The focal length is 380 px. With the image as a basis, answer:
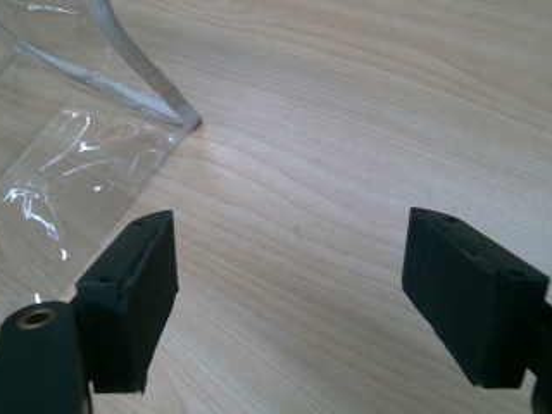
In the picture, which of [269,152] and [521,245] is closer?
[521,245]

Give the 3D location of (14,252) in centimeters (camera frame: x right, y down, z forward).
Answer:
(-15.9, 2.8, 21.9)

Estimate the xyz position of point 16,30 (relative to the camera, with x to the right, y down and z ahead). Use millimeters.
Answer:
(-226, -154, 313)

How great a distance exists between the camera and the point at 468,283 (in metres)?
0.077

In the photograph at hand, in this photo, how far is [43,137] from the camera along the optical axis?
25.4 centimetres

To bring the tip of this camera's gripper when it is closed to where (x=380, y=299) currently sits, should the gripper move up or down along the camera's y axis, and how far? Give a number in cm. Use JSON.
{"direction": "down", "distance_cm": 3.4}

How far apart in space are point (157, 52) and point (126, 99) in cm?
4.4

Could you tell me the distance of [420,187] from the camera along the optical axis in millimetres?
194

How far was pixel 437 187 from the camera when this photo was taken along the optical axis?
19.2cm

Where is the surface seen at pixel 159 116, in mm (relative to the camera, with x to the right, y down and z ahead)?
(-77, -60, 243)

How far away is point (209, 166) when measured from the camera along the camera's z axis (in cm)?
22.1

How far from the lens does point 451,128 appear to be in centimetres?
20.4

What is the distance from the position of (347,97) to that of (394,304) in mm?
121

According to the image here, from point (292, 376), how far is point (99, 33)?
0.945 ft

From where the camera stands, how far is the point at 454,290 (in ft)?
0.267

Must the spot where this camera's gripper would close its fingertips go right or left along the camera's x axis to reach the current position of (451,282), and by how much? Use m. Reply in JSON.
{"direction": "right", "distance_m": 0.034}

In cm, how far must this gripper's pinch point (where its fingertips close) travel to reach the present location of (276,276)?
7.9

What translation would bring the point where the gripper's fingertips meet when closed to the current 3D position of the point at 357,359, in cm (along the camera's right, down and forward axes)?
(3.3, 5.9, 5.4)

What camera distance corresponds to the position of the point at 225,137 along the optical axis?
22.7 cm

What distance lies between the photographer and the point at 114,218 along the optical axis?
0.712 ft

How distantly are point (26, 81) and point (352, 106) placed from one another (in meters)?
0.251

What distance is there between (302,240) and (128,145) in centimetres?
13.1

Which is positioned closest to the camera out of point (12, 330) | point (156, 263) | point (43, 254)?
point (12, 330)

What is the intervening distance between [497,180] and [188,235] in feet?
0.526

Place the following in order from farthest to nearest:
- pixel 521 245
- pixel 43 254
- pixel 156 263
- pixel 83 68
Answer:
pixel 83 68 → pixel 43 254 → pixel 521 245 → pixel 156 263

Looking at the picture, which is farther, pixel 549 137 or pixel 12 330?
pixel 549 137

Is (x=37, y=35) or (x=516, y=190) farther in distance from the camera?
(x=37, y=35)
